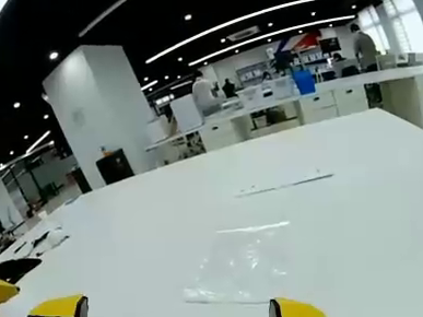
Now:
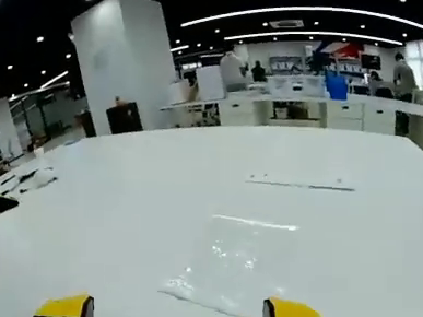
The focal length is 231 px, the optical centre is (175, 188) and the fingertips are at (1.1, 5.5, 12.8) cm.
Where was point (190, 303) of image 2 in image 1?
[214, 304]
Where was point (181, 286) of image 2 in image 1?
[203, 293]
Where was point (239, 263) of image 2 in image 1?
[246, 265]
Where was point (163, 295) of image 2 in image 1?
[187, 304]
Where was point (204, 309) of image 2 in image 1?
[227, 306]
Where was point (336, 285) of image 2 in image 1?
[334, 260]
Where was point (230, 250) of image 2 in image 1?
[235, 257]
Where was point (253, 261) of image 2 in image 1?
[258, 261]
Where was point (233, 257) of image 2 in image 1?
[239, 261]
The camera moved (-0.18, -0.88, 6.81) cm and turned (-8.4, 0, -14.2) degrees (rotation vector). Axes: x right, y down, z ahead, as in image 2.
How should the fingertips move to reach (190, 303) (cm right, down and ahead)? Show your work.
Match in image 1: (214, 304)
Lens distortion: too large to triangulate
Depth ~ 28.6 cm
Right of the camera ~ 2.0 cm
Down from the camera ~ 15.7 cm
From the fingertips = (right, down, depth) - fingertips = (2.0, 15.7, 28.6) - (1.1, 5.5, 12.8) = (0.9, 10.2, 15.8) cm
Between the fingers? no
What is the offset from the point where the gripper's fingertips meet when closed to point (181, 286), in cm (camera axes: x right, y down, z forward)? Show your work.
Match in image 1: (203, 293)
Lens distortion: too large to triangulate
Depth ~ 31.7 cm
Right of the camera ~ 0.9 cm
Down from the camera ~ 14.4 cm
From the fingertips = (right, down, depth) - fingertips = (0.9, 14.4, 31.7) - (1.1, 5.5, 12.8) = (-0.2, 8.9, 18.9) cm
Between the fingers? no
